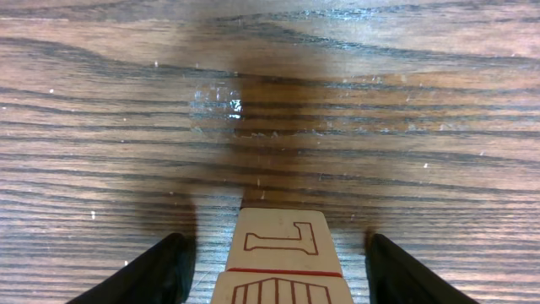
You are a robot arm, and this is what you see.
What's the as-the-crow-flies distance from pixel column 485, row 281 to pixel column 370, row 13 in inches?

~4 inches

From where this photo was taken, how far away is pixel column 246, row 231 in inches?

~3 inches

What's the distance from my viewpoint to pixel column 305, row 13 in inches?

~3 inches

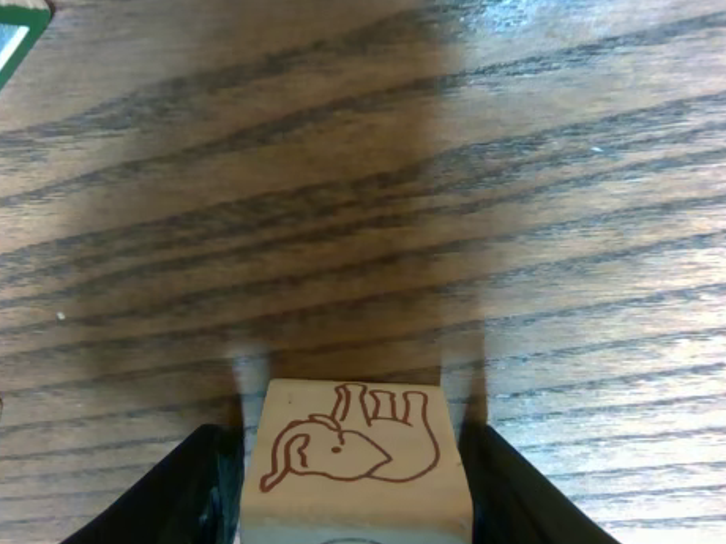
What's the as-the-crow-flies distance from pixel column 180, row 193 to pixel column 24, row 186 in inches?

~1 inch

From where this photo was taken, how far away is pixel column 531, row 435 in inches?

~4 inches

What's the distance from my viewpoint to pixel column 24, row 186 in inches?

~3 inches

